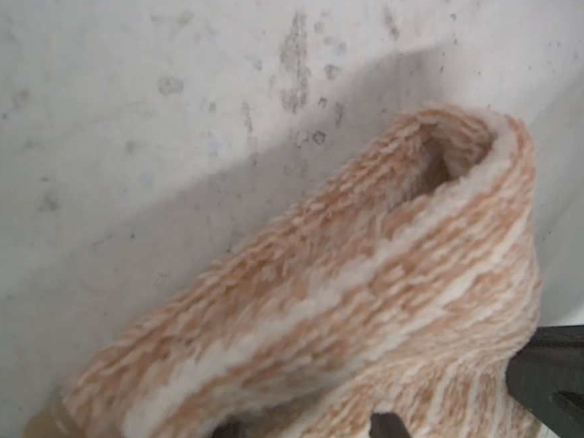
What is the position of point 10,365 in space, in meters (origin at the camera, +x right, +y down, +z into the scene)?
(-0.051, 0.025, 0.084)

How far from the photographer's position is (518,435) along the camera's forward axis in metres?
0.163

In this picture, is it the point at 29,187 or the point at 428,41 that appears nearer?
the point at 29,187

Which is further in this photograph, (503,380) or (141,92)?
(503,380)

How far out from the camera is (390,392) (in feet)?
0.376

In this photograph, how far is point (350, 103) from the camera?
0.352 ft

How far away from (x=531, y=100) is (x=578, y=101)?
0.099 feet

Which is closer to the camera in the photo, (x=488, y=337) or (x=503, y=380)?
(x=488, y=337)

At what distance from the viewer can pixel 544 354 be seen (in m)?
0.144

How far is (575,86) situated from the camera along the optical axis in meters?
0.157

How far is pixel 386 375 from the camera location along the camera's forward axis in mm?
108

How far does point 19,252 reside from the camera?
0.079 meters

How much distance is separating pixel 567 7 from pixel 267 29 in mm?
111

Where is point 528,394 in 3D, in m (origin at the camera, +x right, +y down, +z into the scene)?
(0.076, 0.052, 0.152)

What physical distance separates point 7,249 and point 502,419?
0.152 metres

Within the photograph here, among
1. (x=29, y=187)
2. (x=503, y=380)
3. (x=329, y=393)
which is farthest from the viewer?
(x=503, y=380)

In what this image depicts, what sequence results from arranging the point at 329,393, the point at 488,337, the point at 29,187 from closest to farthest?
the point at 29,187, the point at 329,393, the point at 488,337

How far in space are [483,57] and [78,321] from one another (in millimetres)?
122

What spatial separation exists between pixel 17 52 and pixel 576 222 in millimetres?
198

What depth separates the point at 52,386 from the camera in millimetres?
89

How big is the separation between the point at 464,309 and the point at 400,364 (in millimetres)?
19

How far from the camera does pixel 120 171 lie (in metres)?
0.084

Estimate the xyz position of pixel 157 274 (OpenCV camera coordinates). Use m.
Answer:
(-0.028, 0.011, 0.094)
